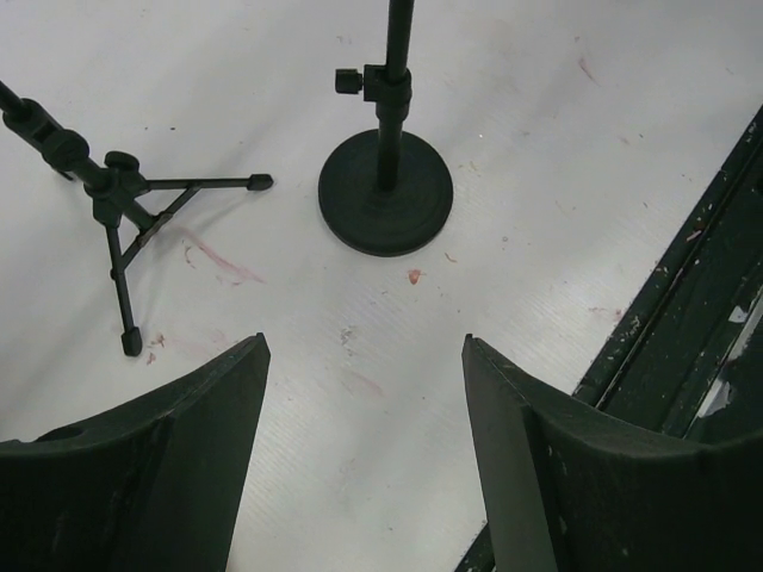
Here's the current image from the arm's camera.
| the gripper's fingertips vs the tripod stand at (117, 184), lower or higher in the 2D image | lower |
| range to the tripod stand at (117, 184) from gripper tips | 25.0 cm |
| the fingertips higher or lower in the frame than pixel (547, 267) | lower |
